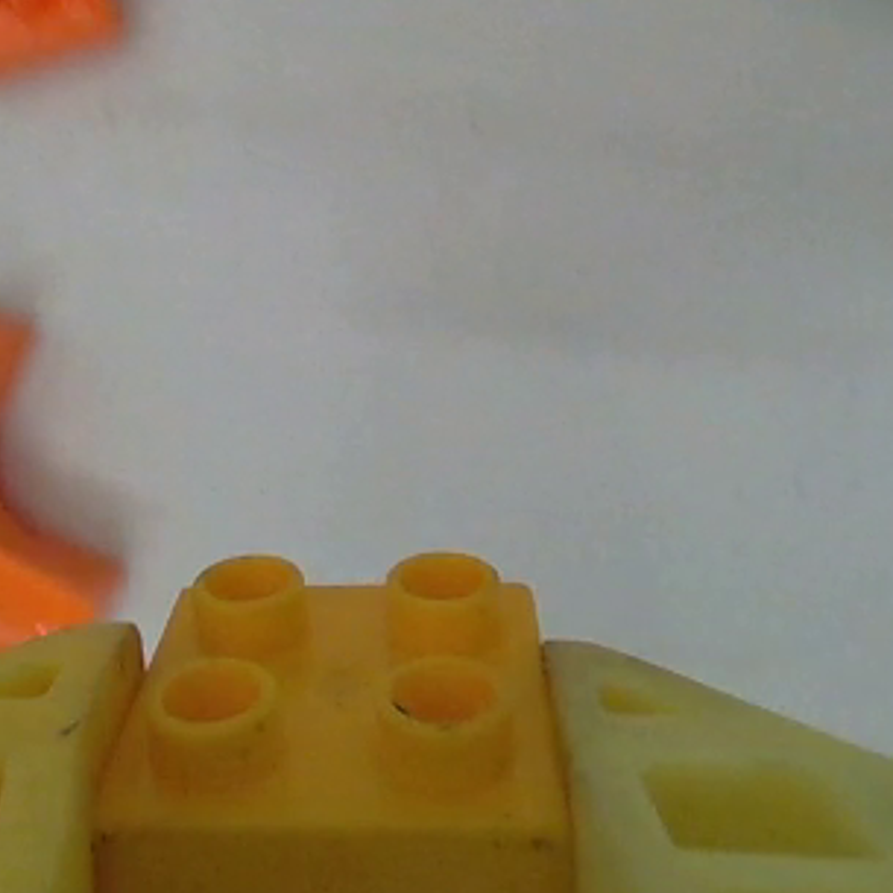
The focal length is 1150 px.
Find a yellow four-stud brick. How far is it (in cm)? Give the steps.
Position in the image: (335, 753)
Endpoints: (106, 770), (560, 770)
Size in pixels = 560 - 106 = 454 px
Physical size: about 2.8 cm
Depth = focal length * physical size / size in pixels = 1150 * 2.8 / 454 = 7.1 cm
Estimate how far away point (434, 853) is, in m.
0.07
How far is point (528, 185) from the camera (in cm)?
19.1
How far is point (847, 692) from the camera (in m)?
0.18
